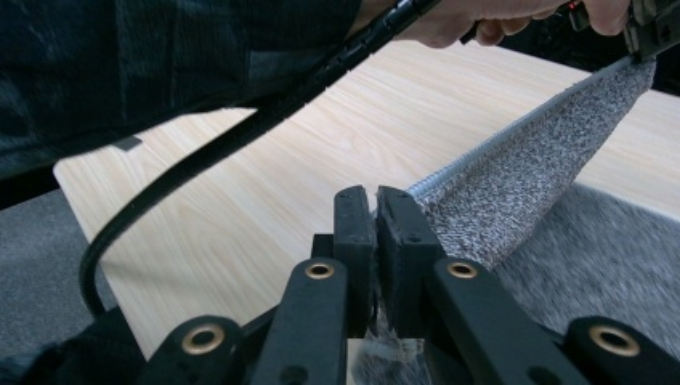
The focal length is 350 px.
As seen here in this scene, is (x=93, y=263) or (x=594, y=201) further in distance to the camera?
(x=594, y=201)

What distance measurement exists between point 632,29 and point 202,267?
32.3 cm

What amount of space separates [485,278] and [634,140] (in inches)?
16.11

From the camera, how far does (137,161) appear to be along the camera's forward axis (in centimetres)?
35.0

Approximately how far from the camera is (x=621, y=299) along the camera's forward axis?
0.744ft

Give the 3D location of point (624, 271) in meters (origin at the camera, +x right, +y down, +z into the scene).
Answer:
(0.200, 0.056, 0.243)

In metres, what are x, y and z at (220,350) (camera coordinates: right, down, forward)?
(-0.019, 0.025, 0.055)

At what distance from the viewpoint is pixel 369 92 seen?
1.467 feet

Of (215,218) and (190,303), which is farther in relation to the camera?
(215,218)

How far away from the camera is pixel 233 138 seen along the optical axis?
0.145 m

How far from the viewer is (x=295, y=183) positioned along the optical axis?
1.047 feet

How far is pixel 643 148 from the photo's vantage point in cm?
35.1

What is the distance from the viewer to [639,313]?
219mm

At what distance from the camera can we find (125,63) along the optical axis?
10.6 cm

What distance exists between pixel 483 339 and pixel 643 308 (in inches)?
9.73

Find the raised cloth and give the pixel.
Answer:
(520,182)

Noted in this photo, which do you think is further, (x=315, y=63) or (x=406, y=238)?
(x=315, y=63)

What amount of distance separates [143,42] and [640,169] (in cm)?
40.8
